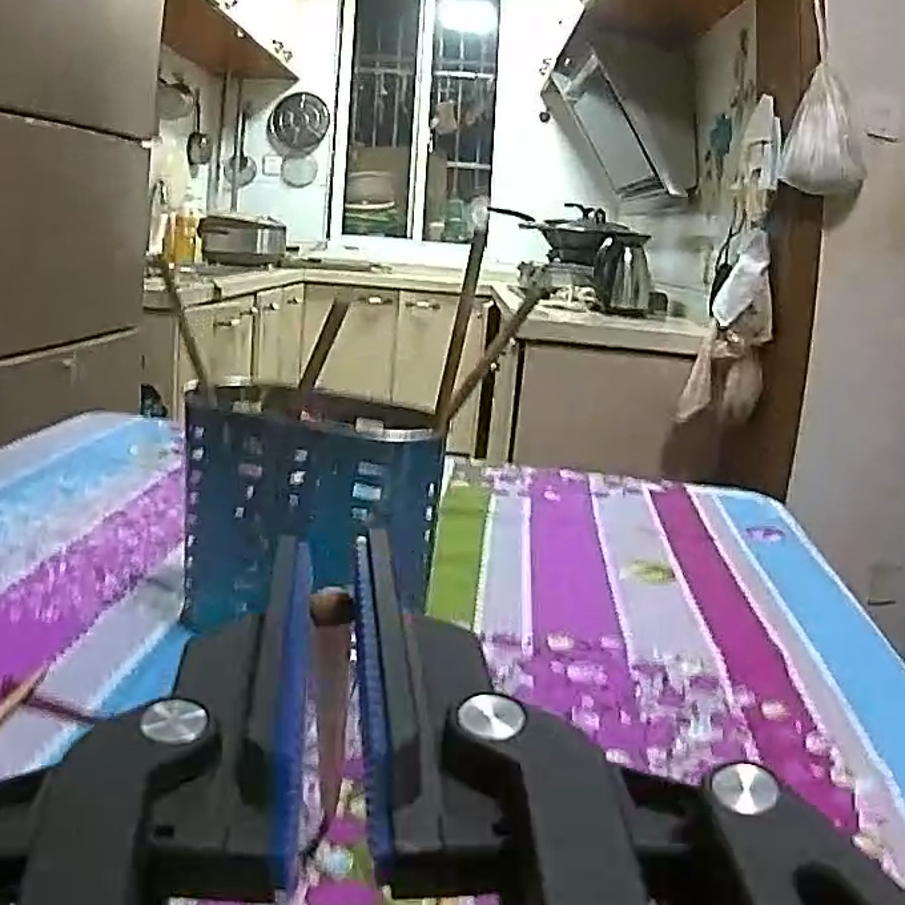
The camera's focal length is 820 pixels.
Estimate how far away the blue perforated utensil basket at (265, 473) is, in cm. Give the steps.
True size ~ 13.9 cm
Edge pixels: (187, 505), (437, 509)
Apparent size = sqrt((437 - 187)**2 + (509 - 505)**2) = 250 px
Distance from the camera = focal length * true size / apparent size = 820 * 13.9 / 250 = 45.6 cm
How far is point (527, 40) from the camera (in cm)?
355.8
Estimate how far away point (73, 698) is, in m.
0.38
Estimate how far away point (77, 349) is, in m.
1.31
